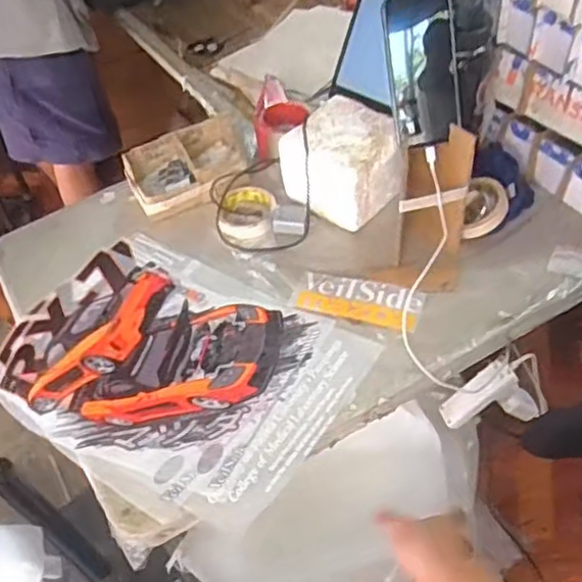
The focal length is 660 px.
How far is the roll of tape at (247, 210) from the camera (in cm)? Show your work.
Edge pixels: (218, 207), (276, 207)
Physical span ≈ 9.1 cm
Apparent span = 276 - 218 = 58 px
Depth = focal length * physical span / apparent span = 660 * 9.1 / 58 = 103.6 cm
